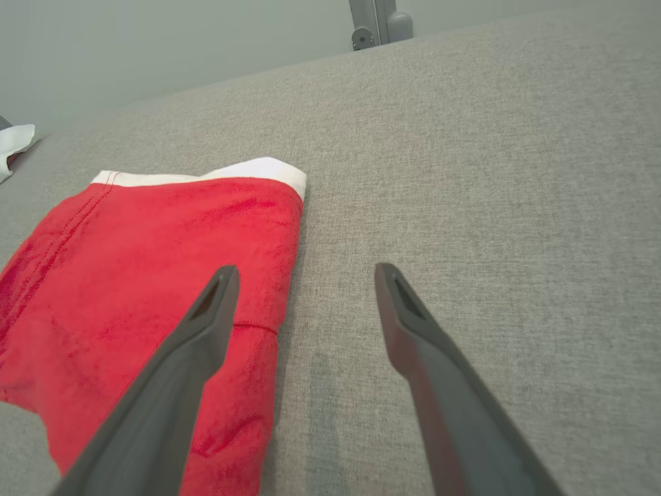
Operator: By how much does the camera's distance to the spot at (458, 127) exceed its distance to the spot at (582, 459) (cm)? Leave out the unit.
Robot: 8.8
Operator: What's the distance to the spot at (155, 45) from the camera position (cm)? Leave out the unit.
Robot: 56.8
Operator: Estimate the camera's range to the spot at (333, 468). Give it in cm. Leave out the unit.
Robot: 13.7
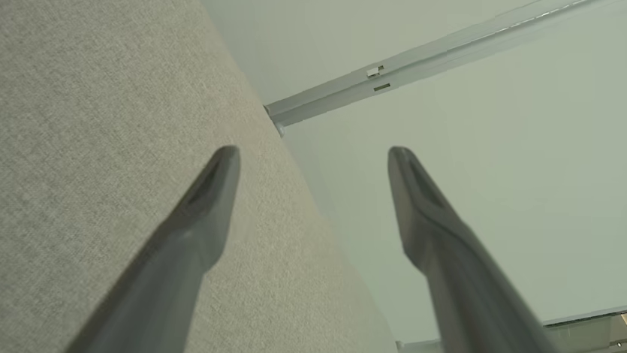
Operator: By how much does the camera's distance to the spot at (584, 144) exceed its distance to the spot at (141, 197) (cm)? Leave out the unit.
Robot: 58.4
Operator: What's the distance to the spot at (375, 198) from the camera position (cm)? Leave out the unit.
Robot: 91.8
Operator: Estimate the camera's range to the spot at (377, 91). Give it in cm. Leave out the unit.
Robot: 73.0
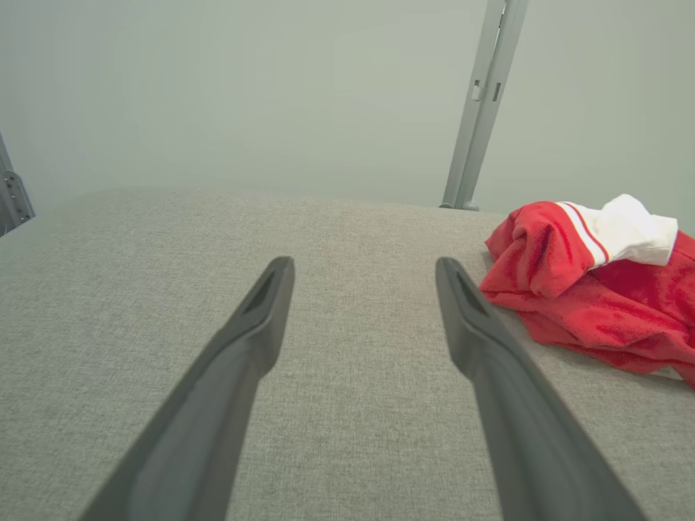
Operator: By how much does the camera's distance to the spot at (414, 190) exceed its distance to the spot at (460, 27) (cm)? Leave out the unit.
Robot: 14.7
Operator: What's the distance to the spot at (656, 415) from the camera position (cm)? Leave out the unit.
Robot: 21.4
Operator: Estimate the camera's range to the spot at (337, 315). Give it in cm. Leave out the unit.
Robot: 27.0
